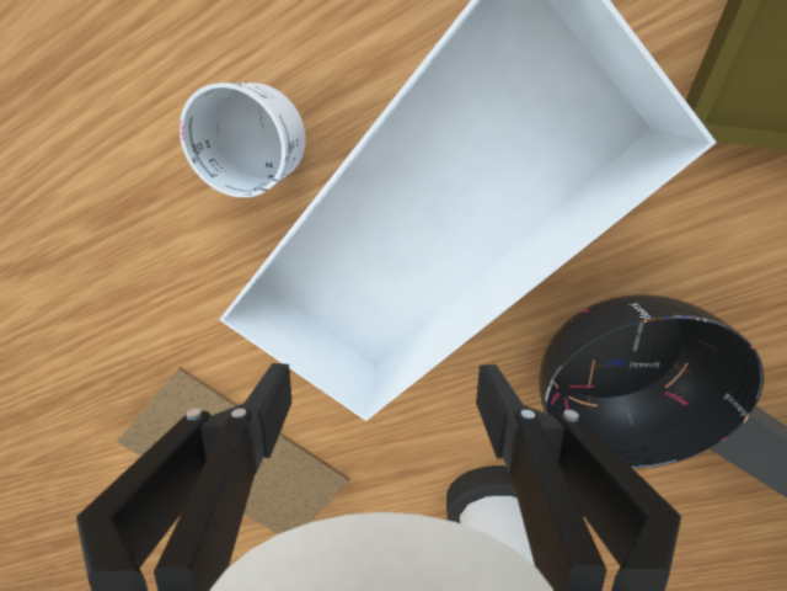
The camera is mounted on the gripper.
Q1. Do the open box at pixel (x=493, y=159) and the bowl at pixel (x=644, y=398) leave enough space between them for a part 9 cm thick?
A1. no

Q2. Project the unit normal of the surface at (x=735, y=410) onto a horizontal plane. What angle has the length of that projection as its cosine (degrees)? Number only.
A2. 2

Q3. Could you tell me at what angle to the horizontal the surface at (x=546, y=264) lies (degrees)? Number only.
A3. 89

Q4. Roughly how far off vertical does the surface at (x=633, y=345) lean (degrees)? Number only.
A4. 90

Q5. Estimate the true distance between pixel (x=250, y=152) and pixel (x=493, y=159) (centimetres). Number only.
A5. 13

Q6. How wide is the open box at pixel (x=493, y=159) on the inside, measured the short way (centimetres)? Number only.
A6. 10

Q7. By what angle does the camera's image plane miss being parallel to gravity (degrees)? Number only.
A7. 61

